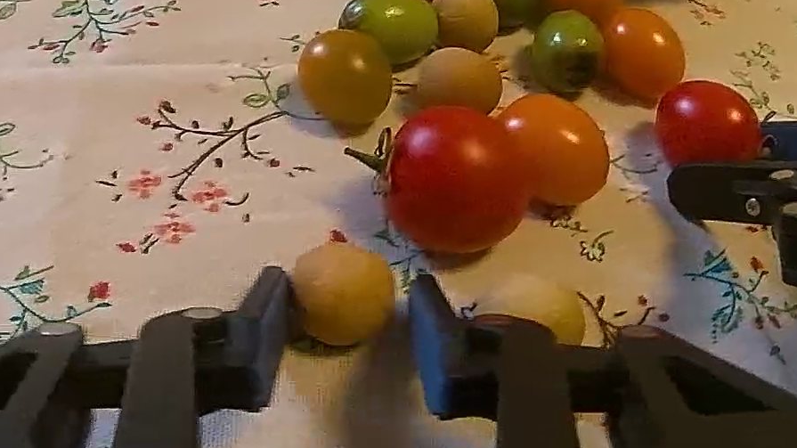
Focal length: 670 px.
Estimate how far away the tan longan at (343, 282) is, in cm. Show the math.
Actual size ≈ 2.6 cm
Edge pixels: (337, 238), (352, 346)
Size in the image = √((352 − 337)² + (346 − 238)²) = 109 px
Depth = focal length × actual size / size in the image = 670 × 2.6 / 109 = 16.0 cm
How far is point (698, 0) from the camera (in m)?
0.295
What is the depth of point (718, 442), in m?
0.061
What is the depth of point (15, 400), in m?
0.071
